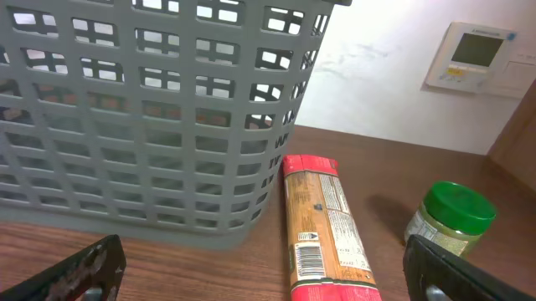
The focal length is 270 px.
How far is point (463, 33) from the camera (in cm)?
51.4
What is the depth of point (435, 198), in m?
0.31
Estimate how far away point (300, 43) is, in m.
0.17
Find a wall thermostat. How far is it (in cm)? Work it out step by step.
Location: (471, 54)
Endpoints: (438, 52), (504, 63)
Apparent size = √((504 - 438)² + (63 - 52)²) = 67 px
True size ≈ 13.9 cm
Depth = focal length × true size / apparent size = 270 × 13.9 / 67 = 56.0 cm
